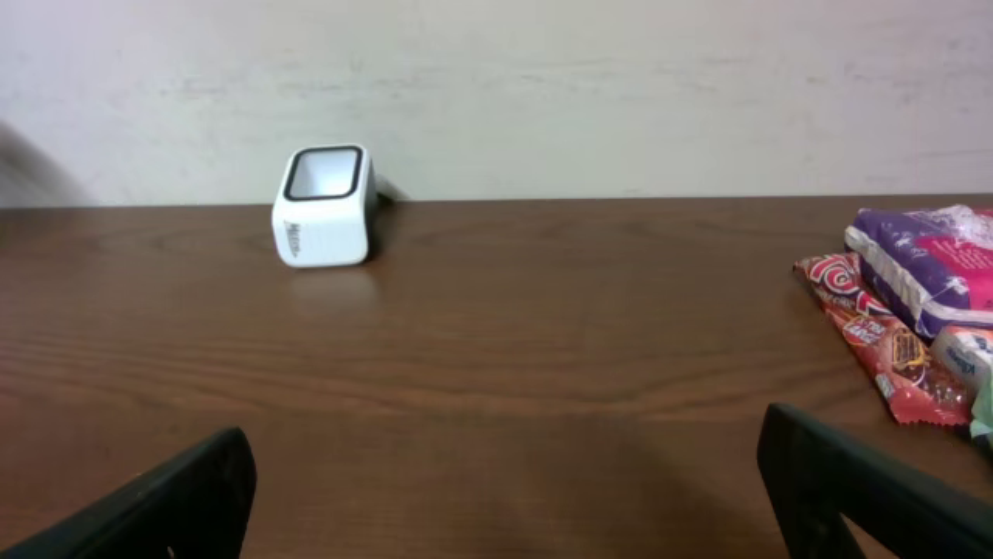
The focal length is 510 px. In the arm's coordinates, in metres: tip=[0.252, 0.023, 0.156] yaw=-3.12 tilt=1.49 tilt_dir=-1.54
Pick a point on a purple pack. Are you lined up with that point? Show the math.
Purple pack: pixel (925, 249)
Spot straight below the gripper: below the picture
Offset right in the picture ≈ 0.301 m
Offset up in the picture ≈ 0.255 m
Picture right, in the arm's axes = (cos(yaw), sin(yaw)) = (cos(-3.12), sin(-3.12)) = (-1.000, -0.022)
Picture up, in the arm's axes = (-sin(yaw), cos(yaw)) = (0.022, -1.000)
Move = offset right × picture right + offset up × picture up = 0.301 × (-1.000, -0.022) + 0.255 × (0.022, -1.000) = (-0.295, -0.262) m
Goal = tip + move = (0.252, 0.023) + (-0.295, -0.262) = (-0.043, -0.239) m
Distance to move = √((-0.295)² + (-0.262)²) = 0.395 m
Lined up (within 0.02 m)? 0.395 ≥ 0.02, so no
